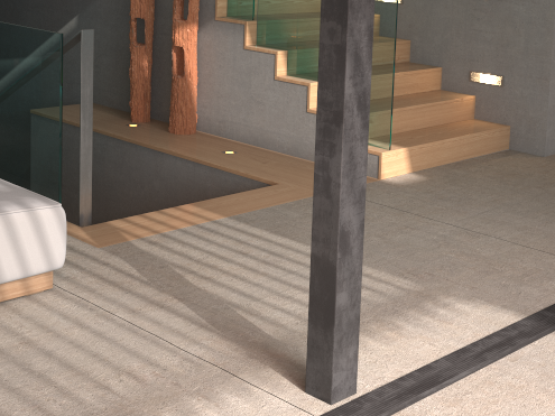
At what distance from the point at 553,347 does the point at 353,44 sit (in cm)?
156

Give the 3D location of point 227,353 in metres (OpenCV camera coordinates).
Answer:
(-0.18, 0.52, 3.73)

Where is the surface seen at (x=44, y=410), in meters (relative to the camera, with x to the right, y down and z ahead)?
(-0.72, 0.62, 3.31)

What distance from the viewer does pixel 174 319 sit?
13.2ft

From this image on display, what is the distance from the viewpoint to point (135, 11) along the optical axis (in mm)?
7391

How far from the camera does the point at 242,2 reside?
695 cm

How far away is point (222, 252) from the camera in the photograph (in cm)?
479

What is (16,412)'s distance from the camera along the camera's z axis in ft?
10.8

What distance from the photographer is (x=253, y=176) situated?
20.3 ft

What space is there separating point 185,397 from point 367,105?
44.2 inches

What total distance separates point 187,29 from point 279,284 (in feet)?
10.4

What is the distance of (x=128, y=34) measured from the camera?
25.8 feet

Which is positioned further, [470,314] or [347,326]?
[470,314]

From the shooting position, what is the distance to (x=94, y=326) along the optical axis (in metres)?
3.94

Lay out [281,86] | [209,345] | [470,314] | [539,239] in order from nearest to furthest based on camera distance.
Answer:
1. [209,345]
2. [470,314]
3. [539,239]
4. [281,86]

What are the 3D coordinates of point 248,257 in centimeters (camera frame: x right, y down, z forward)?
(-13, 22, 473)

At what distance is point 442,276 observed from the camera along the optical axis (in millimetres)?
4531

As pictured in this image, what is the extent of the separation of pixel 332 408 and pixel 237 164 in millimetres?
3283

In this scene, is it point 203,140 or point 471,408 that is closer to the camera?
point 471,408

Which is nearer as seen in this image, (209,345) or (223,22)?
(209,345)

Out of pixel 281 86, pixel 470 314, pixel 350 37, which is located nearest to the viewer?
pixel 350 37

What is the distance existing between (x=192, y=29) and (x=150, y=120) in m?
0.95

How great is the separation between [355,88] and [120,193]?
4.41 metres
